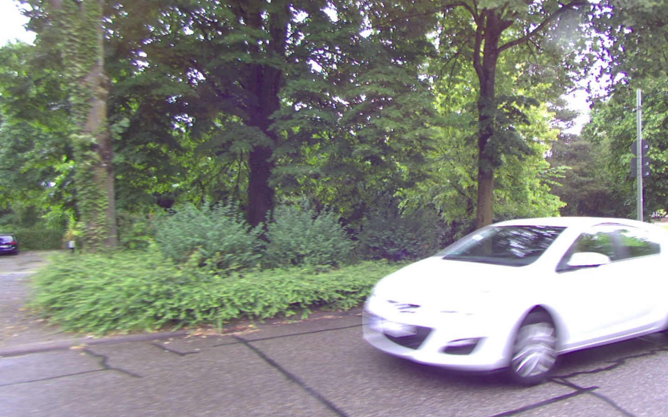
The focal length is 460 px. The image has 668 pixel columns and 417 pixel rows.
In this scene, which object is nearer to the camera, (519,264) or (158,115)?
(519,264)

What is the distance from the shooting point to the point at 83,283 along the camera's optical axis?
6.56 metres

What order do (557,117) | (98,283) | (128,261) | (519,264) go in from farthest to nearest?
(557,117) > (128,261) > (98,283) > (519,264)

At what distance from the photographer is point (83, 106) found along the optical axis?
23.5 feet

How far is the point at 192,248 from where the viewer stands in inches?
274

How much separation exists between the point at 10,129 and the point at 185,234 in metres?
38.4

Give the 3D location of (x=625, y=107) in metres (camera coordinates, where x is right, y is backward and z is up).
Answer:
(17.88, -26.89, 5.99)

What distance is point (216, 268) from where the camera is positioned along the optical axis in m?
7.34

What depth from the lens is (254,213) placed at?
13.6m

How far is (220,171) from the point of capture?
1893 centimetres

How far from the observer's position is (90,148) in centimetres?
715

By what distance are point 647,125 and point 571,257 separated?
997 inches

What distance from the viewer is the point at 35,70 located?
11.6 meters

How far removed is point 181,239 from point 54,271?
1.74m

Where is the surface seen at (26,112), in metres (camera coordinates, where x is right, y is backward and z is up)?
(-8.51, -13.27, 2.57)

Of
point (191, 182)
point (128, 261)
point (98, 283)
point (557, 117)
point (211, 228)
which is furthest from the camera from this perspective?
point (557, 117)

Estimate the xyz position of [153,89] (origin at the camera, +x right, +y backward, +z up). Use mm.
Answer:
(-3429, -8958, 2182)

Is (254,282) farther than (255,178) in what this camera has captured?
No

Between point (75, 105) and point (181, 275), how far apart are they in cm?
297

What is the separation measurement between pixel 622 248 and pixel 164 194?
20.6 meters

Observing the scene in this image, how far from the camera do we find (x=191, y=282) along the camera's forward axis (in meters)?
6.65

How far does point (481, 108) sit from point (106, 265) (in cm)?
824

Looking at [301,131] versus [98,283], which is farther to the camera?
[301,131]
